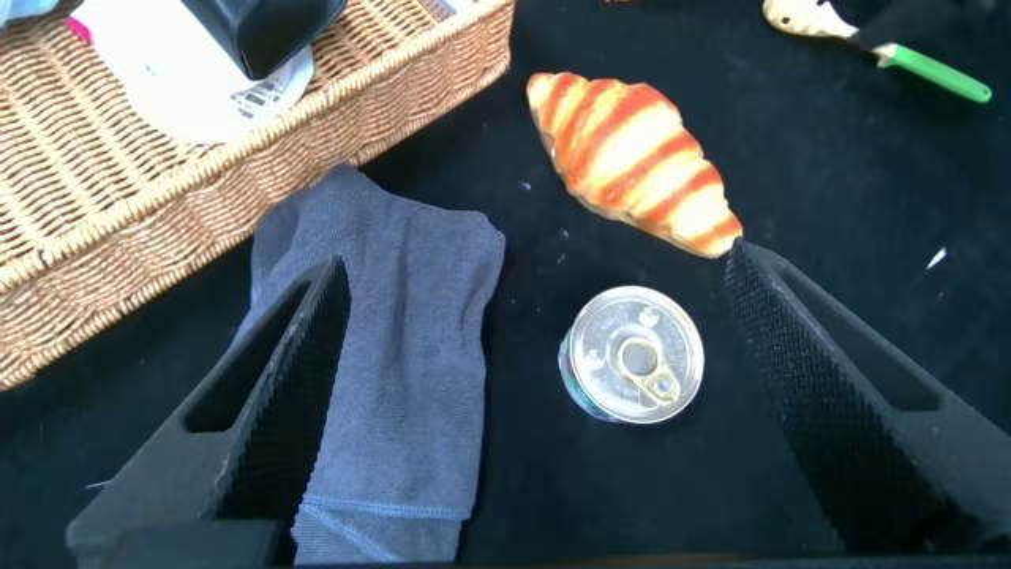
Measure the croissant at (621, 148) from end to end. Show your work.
Physical size ≈ 12.3 cm
Opposite edges: (575, 75), (688, 252)
Apparent size = √((688 - 575)² + (252 - 75)²) = 210 px
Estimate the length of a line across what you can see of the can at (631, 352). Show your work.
Physical size ≈ 6.6 cm
Opposite edges: (631, 286), (631, 422)
Apparent size = 422 - 286 = 136 px
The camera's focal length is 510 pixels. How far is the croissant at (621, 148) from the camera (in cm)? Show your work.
Depth = focal length · physical size / apparent size = 510 · 12.3 / 210 = 29.9 cm
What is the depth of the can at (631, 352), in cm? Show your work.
Depth = focal length · physical size / apparent size = 510 · 6.6 / 136 = 24.8 cm
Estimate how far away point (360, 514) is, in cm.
23.4
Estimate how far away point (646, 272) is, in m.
0.30
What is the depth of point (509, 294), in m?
0.28
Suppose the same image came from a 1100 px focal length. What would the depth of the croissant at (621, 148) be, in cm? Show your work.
Depth = focal length · physical size / apparent size = 1100 · 12.3 / 210 = 64.4 cm
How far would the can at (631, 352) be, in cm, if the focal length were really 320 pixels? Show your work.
Depth = focal length · physical size / apparent size = 320 · 6.6 / 136 = 15.5 cm
